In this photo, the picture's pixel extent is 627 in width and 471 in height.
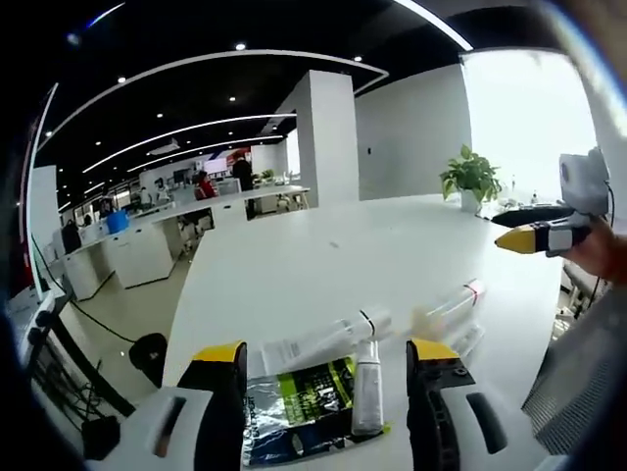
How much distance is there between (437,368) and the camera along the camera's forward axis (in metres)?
0.073

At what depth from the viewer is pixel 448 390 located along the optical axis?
56 mm

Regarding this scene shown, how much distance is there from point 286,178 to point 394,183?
2831mm

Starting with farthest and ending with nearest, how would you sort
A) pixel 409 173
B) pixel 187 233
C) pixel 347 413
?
pixel 187 233 → pixel 409 173 → pixel 347 413

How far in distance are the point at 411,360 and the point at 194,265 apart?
0.650m

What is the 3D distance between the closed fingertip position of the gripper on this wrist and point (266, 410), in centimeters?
15.0

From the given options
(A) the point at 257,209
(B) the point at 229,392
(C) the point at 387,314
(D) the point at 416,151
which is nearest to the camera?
(B) the point at 229,392

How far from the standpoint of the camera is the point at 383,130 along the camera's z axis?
2887 mm

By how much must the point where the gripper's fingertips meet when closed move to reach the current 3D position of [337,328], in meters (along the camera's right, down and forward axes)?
(0.022, 0.059, 0.141)

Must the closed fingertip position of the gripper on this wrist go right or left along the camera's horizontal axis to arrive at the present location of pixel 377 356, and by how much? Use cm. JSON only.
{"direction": "right", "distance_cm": 6.7}

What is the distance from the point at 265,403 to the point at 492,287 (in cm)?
45.7

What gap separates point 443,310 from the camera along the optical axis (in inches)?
10.03

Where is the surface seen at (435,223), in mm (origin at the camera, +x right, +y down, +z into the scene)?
(464, -100, 760)

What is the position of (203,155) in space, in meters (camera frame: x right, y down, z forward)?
(-3.268, -2.509, 4.560)

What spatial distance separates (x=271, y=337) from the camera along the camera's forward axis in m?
0.288

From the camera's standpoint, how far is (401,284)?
393 millimetres

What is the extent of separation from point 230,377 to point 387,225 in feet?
2.546

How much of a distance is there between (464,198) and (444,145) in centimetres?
167.5

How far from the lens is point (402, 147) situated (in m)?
2.684

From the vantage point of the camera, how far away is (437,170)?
7.472ft

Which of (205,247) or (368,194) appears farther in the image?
(368,194)

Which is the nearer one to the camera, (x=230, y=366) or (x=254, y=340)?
(x=230, y=366)

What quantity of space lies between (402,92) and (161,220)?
12.123 feet

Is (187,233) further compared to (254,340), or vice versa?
(187,233)

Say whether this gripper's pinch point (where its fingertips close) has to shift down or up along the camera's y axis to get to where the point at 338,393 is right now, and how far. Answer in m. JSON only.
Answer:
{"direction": "down", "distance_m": 0.115}

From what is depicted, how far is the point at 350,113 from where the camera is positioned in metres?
2.532

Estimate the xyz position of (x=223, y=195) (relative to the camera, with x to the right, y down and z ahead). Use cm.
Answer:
(-159.6, -83.3, 299.2)
